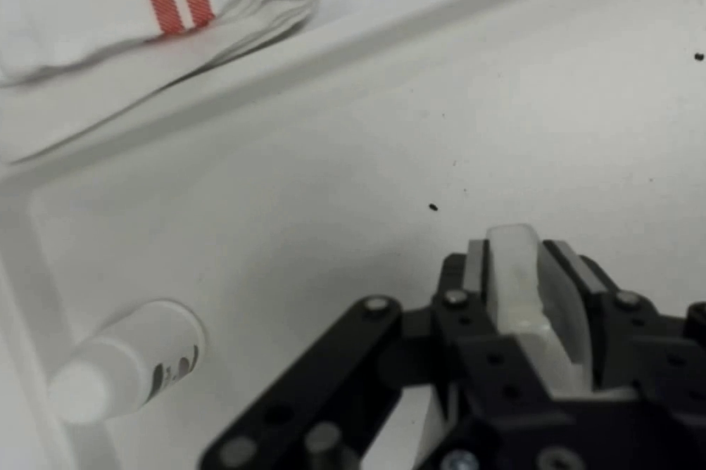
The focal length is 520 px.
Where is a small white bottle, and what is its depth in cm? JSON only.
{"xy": [138, 358], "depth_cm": 23.7}
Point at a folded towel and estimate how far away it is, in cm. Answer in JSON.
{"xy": [87, 26], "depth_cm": 23.2}
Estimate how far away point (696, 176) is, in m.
0.258
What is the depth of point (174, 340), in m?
0.264
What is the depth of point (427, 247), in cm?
27.1
